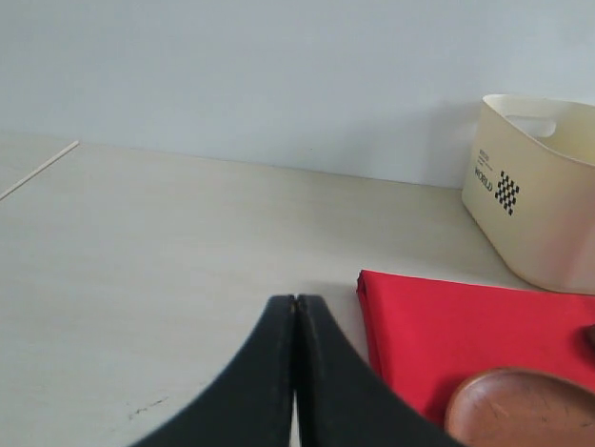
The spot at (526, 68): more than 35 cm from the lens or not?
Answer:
yes
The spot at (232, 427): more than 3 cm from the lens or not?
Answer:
yes
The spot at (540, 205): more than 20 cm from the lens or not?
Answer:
yes
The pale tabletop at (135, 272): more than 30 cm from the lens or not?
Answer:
yes
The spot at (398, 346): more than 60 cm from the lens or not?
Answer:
no
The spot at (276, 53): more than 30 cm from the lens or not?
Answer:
yes
